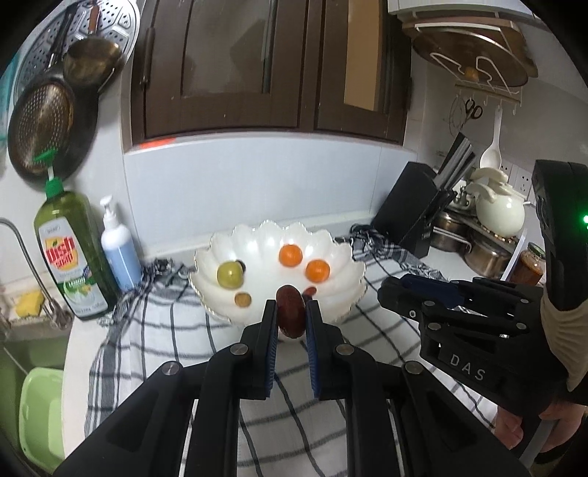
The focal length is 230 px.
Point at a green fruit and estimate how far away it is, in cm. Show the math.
Location: (229, 274)
Opposite edges: (230, 261), (230, 289)
Size in the image = 289 - 261 = 28 px
Actual size ≈ 4.8 cm
Distance from the camera = focal length · actual size / size in the image = 230 · 4.8 / 28 = 39.4 cm
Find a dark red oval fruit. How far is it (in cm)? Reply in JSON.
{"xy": [290, 303], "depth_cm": 12.3}
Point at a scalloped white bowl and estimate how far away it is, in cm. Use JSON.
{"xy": [256, 247], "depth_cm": 46.2}
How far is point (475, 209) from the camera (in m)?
0.49
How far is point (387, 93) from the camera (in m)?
0.52
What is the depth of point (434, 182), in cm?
40.2
